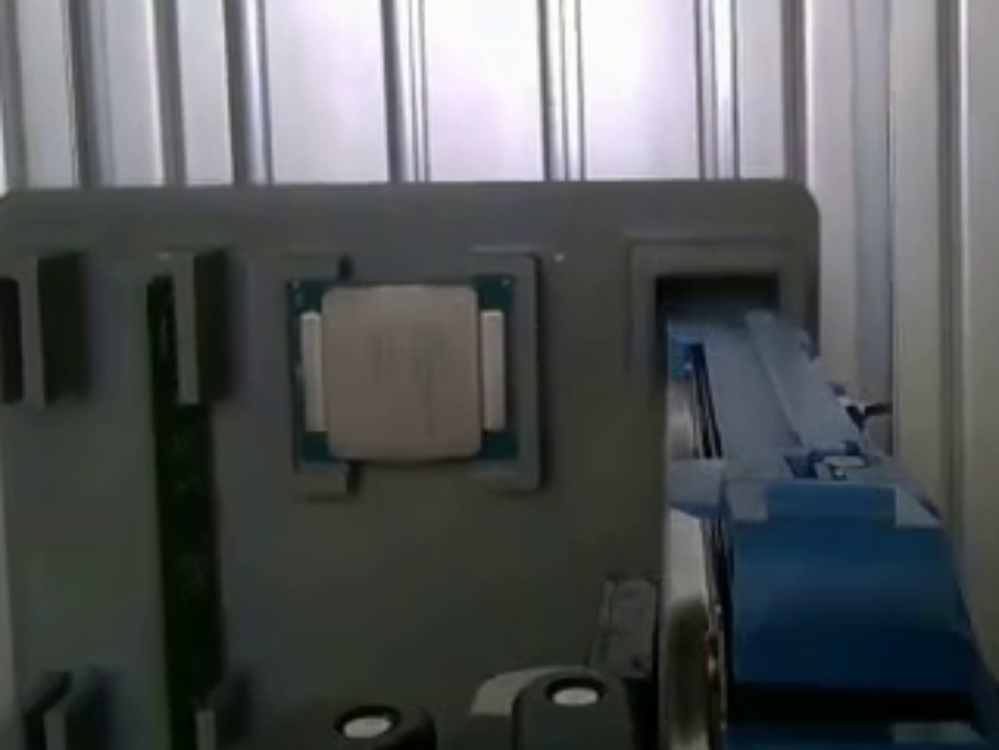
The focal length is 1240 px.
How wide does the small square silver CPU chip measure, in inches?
About 1.5 inches.
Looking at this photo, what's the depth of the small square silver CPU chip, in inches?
About 11.6 inches.
